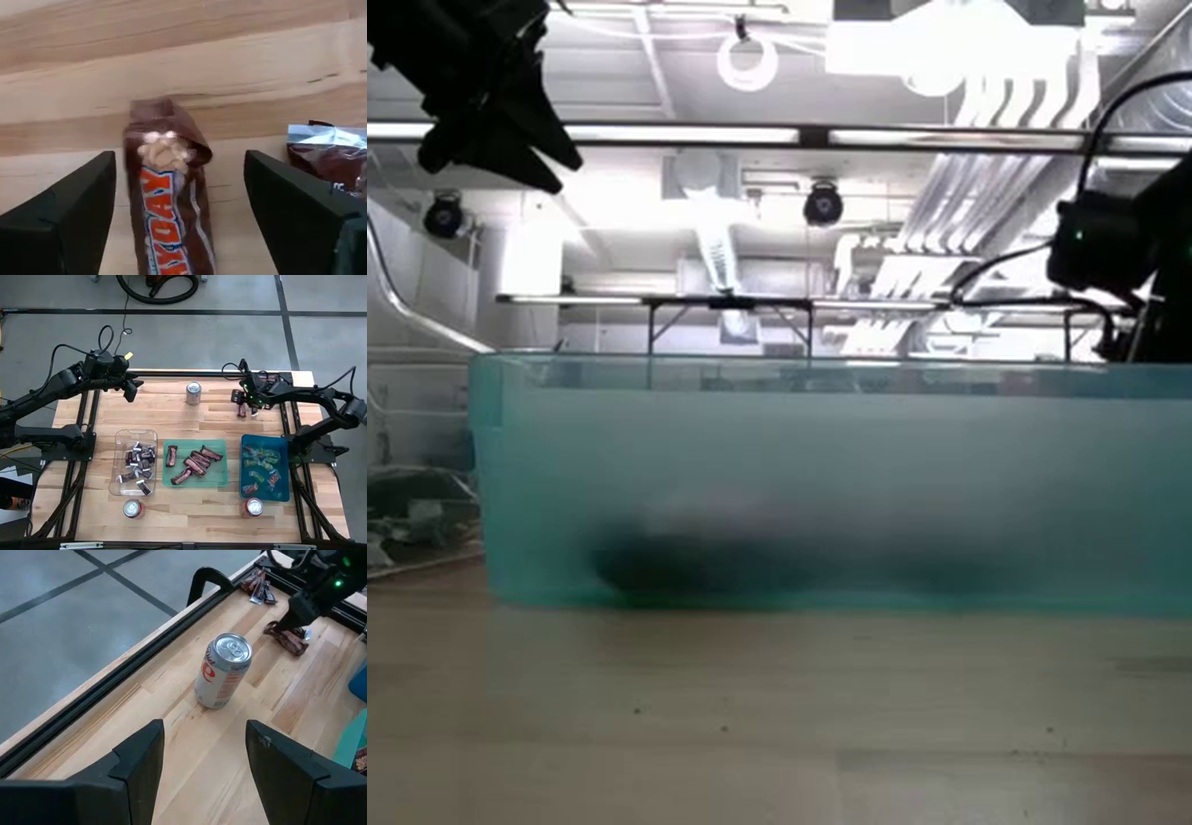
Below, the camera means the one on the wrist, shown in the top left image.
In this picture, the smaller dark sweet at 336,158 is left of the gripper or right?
right
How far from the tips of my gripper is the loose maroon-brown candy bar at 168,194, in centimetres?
approx. 1.5 centimetres
